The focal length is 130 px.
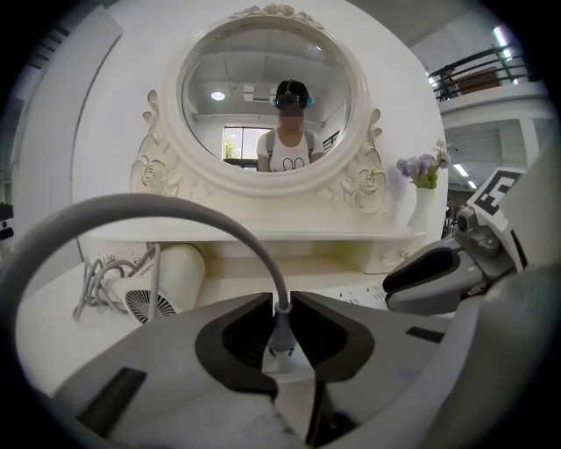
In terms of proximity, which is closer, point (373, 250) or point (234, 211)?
point (373, 250)

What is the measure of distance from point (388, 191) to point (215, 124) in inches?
171.59

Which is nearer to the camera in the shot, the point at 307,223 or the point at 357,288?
the point at 357,288

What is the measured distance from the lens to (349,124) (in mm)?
265

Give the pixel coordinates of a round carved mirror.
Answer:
(270, 96)

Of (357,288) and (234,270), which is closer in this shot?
(357,288)

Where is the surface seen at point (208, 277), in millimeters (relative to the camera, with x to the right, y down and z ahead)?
(-125, 93, 203)

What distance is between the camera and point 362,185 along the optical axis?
11.33 inches

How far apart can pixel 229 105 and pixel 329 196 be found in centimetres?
441.2

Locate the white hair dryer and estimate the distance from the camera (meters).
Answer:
(165, 281), 0.092 meters

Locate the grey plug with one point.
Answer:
(281, 341)

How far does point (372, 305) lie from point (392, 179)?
16.27 inches

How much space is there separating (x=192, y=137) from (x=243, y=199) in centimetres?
18.3

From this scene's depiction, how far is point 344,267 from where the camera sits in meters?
0.26

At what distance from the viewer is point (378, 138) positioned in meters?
0.30

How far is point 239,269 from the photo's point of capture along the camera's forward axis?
239 millimetres

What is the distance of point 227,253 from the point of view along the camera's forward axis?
27.9 cm

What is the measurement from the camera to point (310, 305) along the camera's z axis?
7.8cm

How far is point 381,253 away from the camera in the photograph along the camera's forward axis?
21.7 cm

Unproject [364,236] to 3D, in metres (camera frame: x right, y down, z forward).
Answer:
(0.135, 0.020, 0.191)
